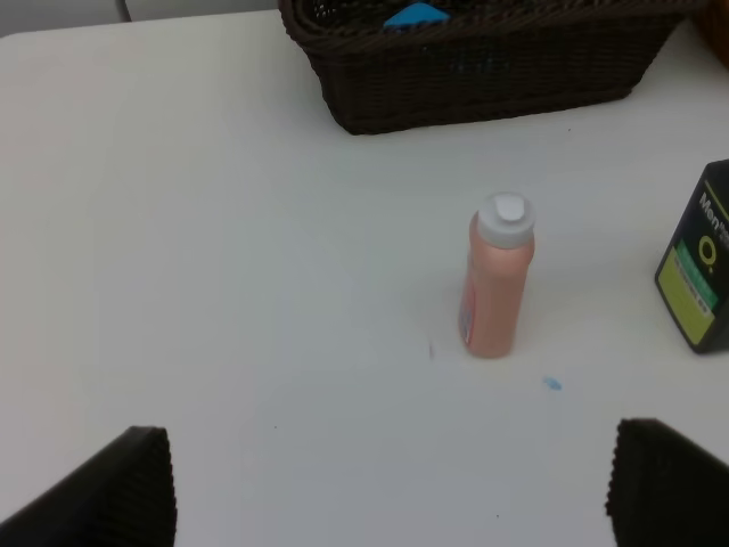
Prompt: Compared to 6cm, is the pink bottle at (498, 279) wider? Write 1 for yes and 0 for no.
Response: 0

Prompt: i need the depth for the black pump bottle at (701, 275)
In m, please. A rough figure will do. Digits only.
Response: 0.39

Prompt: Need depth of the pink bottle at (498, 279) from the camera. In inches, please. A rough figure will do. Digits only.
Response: 14

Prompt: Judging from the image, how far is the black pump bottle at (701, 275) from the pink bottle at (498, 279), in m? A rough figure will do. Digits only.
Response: 0.12

